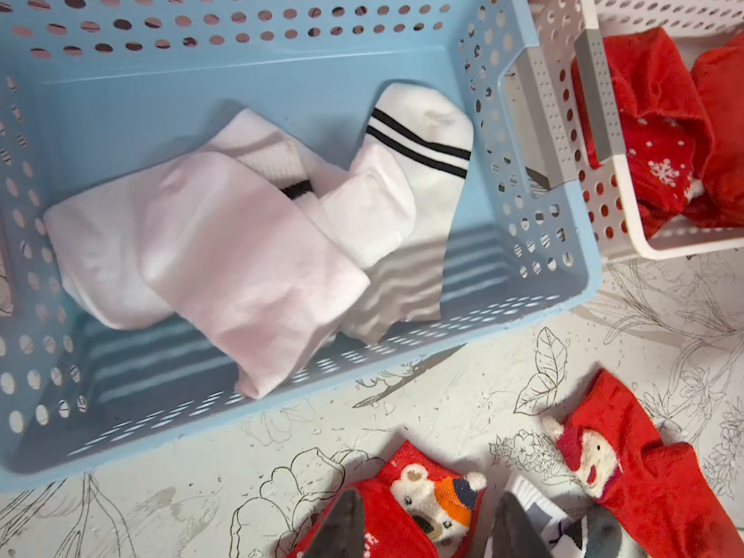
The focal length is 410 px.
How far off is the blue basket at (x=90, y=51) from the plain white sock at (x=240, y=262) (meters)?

0.146

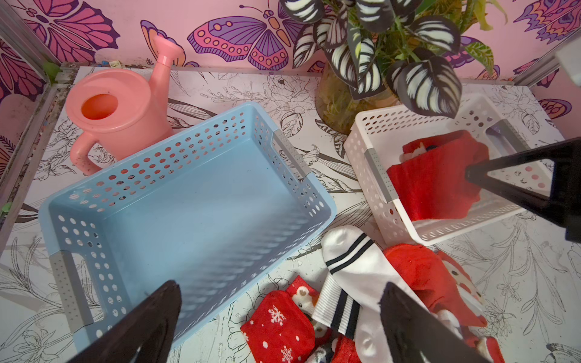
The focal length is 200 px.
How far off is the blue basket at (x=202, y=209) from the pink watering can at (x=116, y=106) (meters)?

0.174

